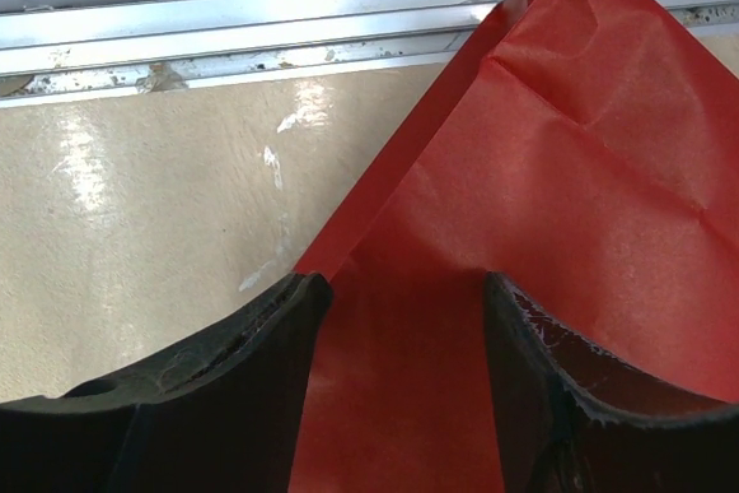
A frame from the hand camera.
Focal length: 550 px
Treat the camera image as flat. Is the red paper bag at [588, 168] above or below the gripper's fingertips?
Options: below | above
above
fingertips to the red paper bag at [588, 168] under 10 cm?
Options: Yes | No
Yes
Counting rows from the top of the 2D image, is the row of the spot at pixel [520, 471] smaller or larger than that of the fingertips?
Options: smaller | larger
larger
